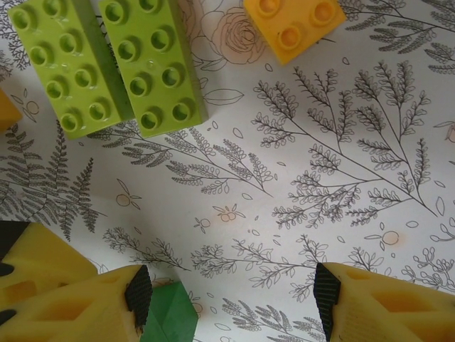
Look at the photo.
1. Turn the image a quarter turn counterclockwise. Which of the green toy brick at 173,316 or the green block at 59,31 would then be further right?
the green toy brick
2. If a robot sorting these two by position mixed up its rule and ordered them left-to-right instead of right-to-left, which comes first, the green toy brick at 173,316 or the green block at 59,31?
the green block
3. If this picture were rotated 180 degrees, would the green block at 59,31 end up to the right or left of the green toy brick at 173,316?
right
